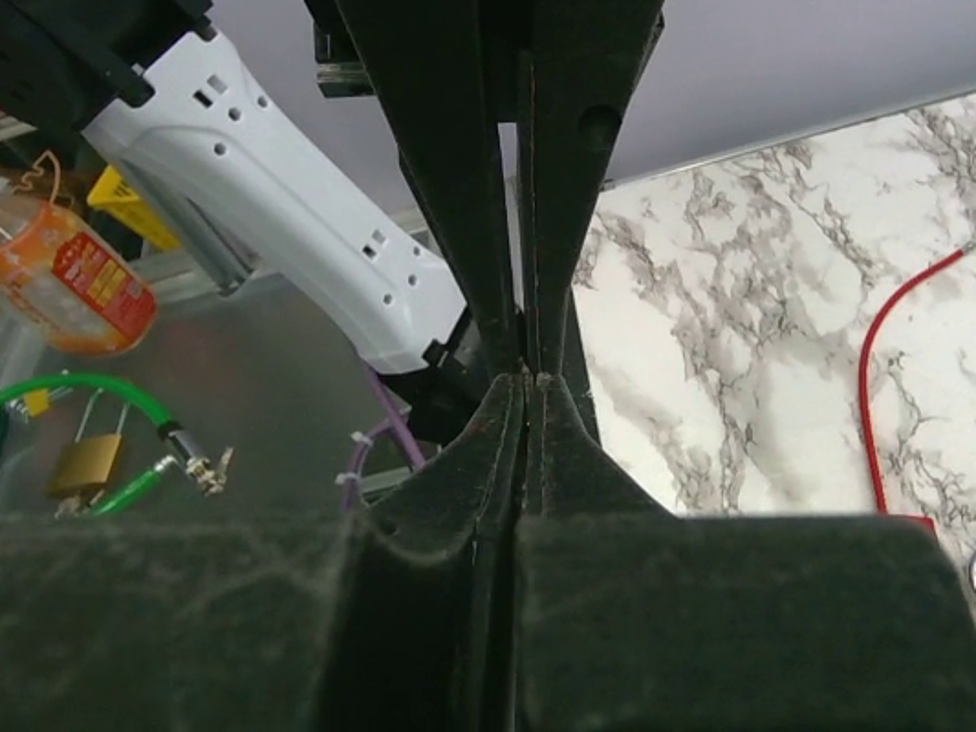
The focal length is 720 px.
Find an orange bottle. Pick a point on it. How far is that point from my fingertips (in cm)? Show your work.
Where the fingertips would meet: at (533, 392), depth ~ 14.9 cm
Orange bottle: at (43, 266), depth ~ 59.6 cm
Ahead = object depth - fingertip depth = 59.6 - 14.9 = 44.7 cm
Right of the fingertips ~ -43.0 cm
Down from the fingertips ~ -4.5 cm
Straight-line distance = sqrt(ahead**2 + right**2 + down**2) = sqrt(44.7**2 + (-43.0)**2 + (-4.5)**2) = 62.2 cm
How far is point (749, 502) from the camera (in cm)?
46.0
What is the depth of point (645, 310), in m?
0.579
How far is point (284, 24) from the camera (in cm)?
56.6
